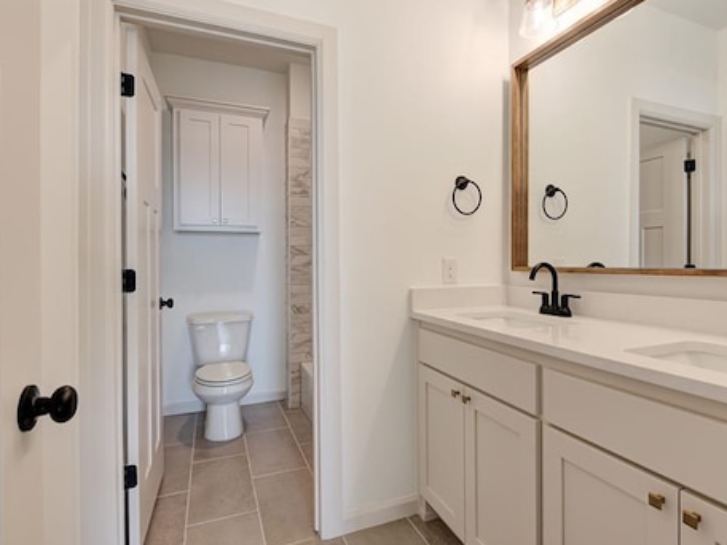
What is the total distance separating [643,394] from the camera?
837mm

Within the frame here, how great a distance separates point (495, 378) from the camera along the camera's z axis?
126 cm

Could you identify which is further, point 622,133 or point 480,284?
point 480,284

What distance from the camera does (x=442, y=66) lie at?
5.95 ft

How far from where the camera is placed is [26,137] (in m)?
0.66

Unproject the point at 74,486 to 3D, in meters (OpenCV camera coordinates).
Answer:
(-0.89, 0.66, 1.33)

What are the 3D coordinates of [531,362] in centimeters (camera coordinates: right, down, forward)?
(48, 25, 112)

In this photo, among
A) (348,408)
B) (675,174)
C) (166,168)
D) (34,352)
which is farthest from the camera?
(166,168)

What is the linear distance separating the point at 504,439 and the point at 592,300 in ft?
2.31

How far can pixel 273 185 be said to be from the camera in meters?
3.24

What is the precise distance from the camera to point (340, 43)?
65.1 inches

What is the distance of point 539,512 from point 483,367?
0.41 metres

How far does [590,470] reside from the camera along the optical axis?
3.12 ft

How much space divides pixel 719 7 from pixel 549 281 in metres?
1.06

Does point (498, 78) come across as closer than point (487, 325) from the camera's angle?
No

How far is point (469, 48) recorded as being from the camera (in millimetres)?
1864

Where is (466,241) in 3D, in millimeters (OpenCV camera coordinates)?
(492, -149, 1888)

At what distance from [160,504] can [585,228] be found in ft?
7.39

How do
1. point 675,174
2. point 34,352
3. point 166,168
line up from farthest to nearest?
point 166,168 → point 675,174 → point 34,352

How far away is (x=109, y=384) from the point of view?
4.63ft

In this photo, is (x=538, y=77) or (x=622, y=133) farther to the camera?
(x=538, y=77)

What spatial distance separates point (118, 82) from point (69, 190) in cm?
44

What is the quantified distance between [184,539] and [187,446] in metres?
0.88
